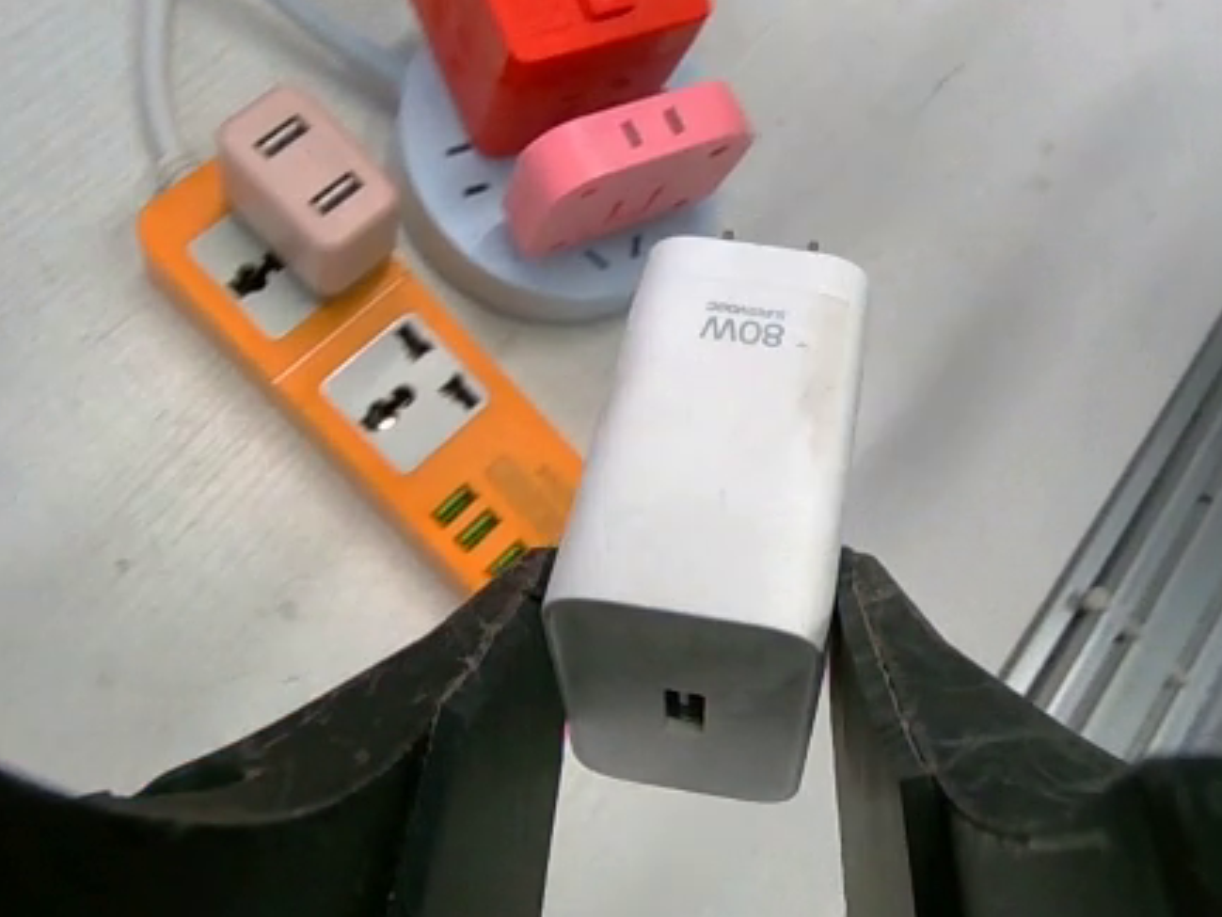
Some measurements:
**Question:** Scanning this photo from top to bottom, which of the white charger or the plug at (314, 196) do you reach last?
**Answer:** the white charger

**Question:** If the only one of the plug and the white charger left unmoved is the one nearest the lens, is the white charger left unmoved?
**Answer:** yes

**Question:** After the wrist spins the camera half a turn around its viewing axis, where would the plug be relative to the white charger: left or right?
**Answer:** right

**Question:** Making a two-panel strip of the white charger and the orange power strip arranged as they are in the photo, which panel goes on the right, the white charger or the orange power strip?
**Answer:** the white charger

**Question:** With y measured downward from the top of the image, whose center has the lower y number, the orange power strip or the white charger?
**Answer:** the orange power strip

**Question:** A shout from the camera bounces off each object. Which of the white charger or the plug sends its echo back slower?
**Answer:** the plug

